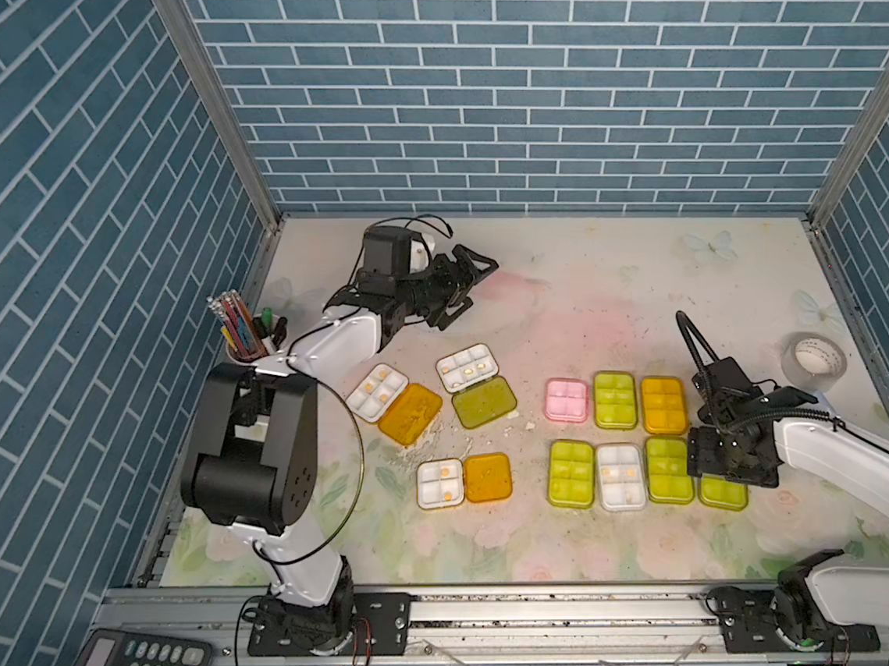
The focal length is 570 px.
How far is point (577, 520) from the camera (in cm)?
84.5
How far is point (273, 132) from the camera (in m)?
1.108
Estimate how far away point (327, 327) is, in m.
0.614
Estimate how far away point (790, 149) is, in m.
1.144
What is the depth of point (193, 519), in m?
0.844
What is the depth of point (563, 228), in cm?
122.4
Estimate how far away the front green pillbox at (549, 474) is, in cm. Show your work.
Edge pixels: (549, 444), (549, 505)
True span ≈ 9.1 cm
Span in the image = 505 − 444 = 61 px
Distance from the camera = focal length × true span ÷ span in the image = 570 × 9.1 ÷ 61 = 85.0 cm
